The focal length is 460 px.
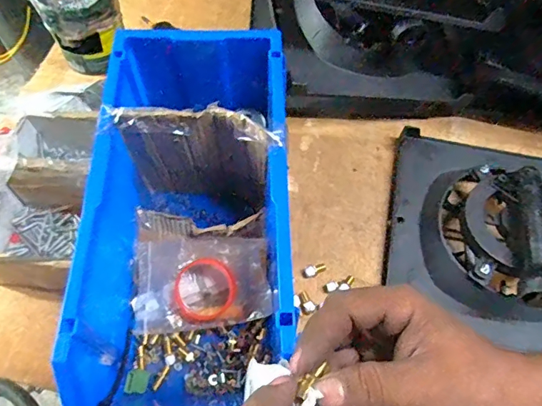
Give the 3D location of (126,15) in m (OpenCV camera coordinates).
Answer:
(-0.252, -0.329, 0.815)

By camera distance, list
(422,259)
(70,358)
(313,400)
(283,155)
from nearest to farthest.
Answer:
(313,400) < (70,358) < (283,155) < (422,259)

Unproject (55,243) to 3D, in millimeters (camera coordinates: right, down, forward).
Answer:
(-278, 53, 597)

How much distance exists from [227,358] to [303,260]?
0.513 feet

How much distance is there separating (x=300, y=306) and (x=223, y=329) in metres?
0.097

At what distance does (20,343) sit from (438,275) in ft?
1.682

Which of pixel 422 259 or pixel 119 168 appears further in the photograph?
pixel 422 259

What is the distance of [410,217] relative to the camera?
23.95 inches

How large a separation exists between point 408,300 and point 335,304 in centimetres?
4.0

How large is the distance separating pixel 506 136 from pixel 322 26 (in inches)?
13.10

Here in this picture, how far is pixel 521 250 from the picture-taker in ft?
1.700

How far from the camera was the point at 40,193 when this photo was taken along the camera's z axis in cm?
59.8

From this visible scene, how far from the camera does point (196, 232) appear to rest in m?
0.533

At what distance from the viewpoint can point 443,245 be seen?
573mm

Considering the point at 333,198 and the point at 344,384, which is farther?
the point at 333,198

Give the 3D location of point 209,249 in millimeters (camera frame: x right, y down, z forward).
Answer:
(-71, 54, 531)

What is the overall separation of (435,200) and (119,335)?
1.394 ft

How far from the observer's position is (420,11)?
0.593 metres

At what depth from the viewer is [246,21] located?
2.666ft

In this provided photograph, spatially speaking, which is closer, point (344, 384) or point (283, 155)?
point (344, 384)

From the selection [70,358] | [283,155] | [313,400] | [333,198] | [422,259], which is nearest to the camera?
[313,400]

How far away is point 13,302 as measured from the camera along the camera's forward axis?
572 millimetres

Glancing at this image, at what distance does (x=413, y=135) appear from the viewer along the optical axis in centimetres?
68.0
